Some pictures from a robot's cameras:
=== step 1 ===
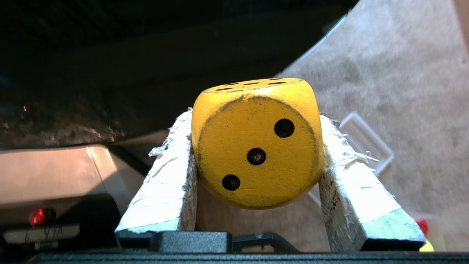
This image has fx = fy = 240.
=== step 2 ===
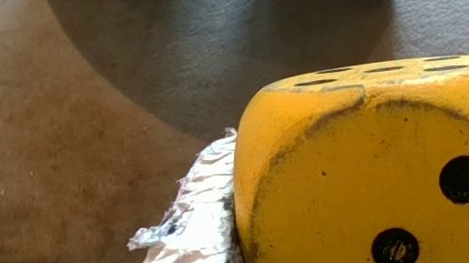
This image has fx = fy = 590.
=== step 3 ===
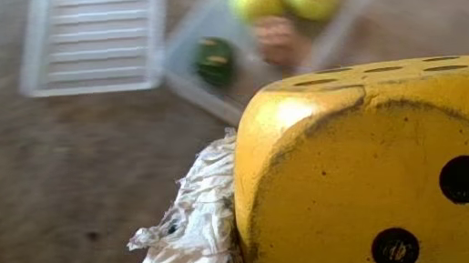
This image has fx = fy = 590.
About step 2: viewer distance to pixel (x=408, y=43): 87 centimetres
